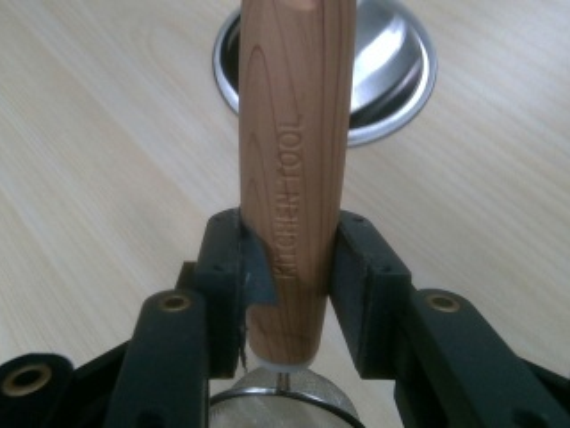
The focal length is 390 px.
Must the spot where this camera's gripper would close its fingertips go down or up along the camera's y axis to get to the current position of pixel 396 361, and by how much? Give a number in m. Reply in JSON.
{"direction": "down", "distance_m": 0.022}

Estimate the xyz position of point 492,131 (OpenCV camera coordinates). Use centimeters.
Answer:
(12.5, -5.0, 24.6)

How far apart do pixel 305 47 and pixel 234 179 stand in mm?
157

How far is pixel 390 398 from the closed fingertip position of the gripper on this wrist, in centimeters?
11.9

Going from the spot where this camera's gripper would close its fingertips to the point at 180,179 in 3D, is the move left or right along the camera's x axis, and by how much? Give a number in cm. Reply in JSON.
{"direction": "left", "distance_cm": 6.0}

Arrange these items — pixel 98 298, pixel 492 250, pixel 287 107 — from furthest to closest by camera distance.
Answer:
pixel 492 250 → pixel 98 298 → pixel 287 107

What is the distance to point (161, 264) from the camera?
20.5 centimetres

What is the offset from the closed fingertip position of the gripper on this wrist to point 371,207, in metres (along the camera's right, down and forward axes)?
(0.050, -0.010, 0.110)

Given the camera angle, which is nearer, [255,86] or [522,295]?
[255,86]

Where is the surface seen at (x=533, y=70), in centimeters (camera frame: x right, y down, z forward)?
(16.1, -9.3, 26.6)

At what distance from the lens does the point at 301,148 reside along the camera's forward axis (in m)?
0.081

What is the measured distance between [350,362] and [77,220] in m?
0.167

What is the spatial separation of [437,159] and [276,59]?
7.33 inches

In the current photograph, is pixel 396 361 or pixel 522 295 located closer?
pixel 396 361

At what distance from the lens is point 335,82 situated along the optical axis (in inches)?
3.06

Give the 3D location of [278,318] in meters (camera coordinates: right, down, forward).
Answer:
(-0.002, 0.026, 0.096)

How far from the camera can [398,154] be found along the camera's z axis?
237 mm

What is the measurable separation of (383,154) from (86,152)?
18.1 centimetres

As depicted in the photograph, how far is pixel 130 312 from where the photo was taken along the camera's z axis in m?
0.194

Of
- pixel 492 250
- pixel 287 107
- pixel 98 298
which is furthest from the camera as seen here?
pixel 492 250

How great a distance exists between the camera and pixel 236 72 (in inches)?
9.93

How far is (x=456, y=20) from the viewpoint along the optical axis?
0.925ft

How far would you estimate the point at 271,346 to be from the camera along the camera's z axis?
0.098 meters

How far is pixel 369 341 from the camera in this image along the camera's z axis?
0.259 feet

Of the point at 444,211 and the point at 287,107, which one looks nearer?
the point at 287,107

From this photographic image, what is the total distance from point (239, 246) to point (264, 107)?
0.031m

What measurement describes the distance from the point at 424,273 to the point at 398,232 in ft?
0.083
